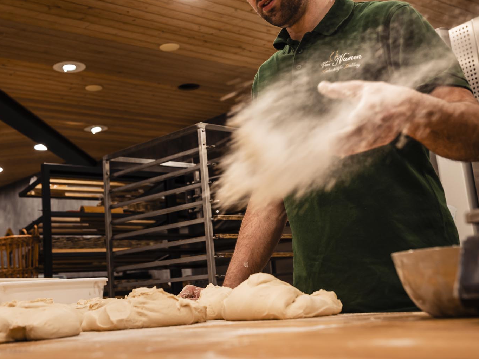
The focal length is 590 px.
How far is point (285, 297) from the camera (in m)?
1.318
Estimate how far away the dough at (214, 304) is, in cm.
152.1
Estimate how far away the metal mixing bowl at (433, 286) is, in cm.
88.3
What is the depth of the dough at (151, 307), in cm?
135.4
